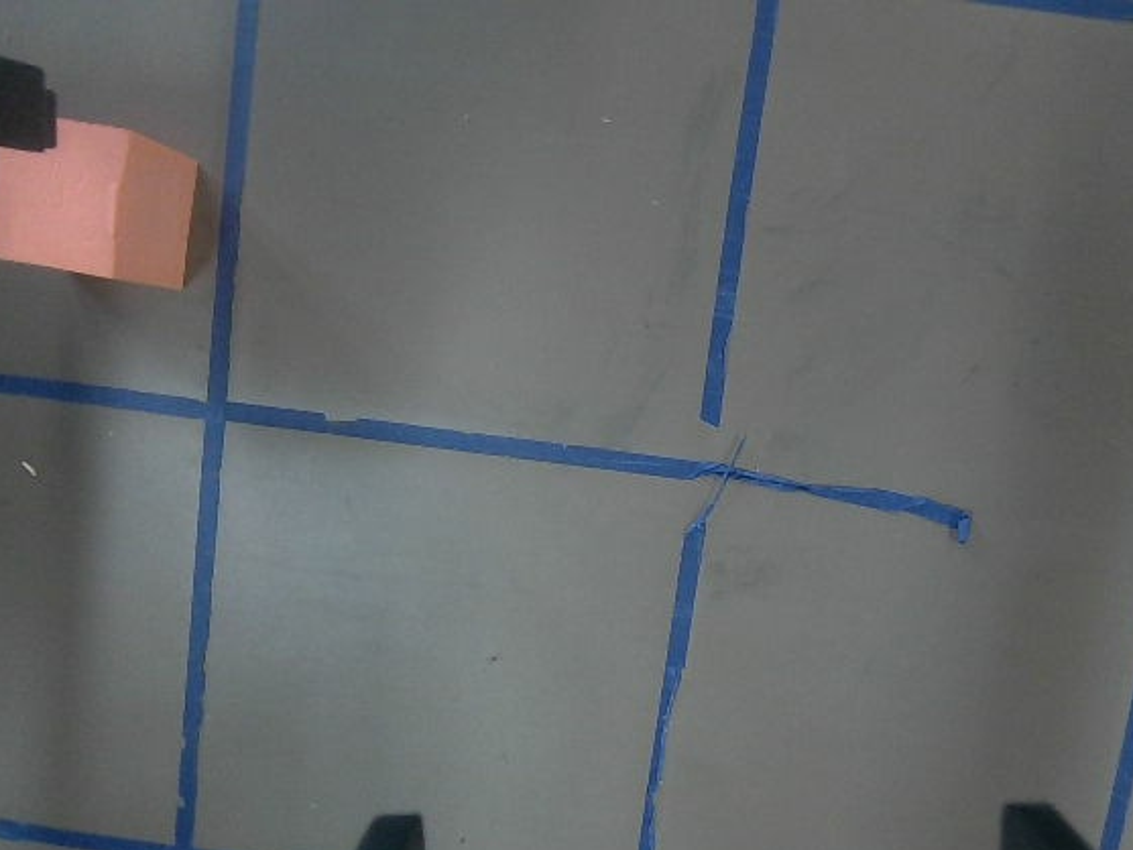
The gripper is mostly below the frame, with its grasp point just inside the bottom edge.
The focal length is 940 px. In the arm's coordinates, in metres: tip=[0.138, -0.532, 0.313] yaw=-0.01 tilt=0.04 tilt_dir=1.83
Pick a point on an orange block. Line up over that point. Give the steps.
Orange block: at (100, 204)
Where the gripper would land: (673, 562)
Error right in the image ≈ -0.239 m
Error up in the image ≈ 0.168 m
Image right, in the arm's axes = (cos(yaw), sin(yaw)) = (cos(-0.01), sin(-0.01)) = (1.000, -0.010)
Image up, in the arm's axes = (-sin(yaw), cos(yaw)) = (0.010, 1.000)
Move = error right · image right + error up · image up = -0.239 · (1.000, -0.010) + 0.168 · (0.010, 1.000) = (-0.237, 0.170) m
Goal = tip + move = (0.138, -0.532) + (-0.237, 0.170) = (-0.099, -0.362) m
Distance to move = √((-0.237)² + 0.170²) = 0.292 m
Lined up before the move (within 0.02 m)? 0.292 ≥ 0.02, so no
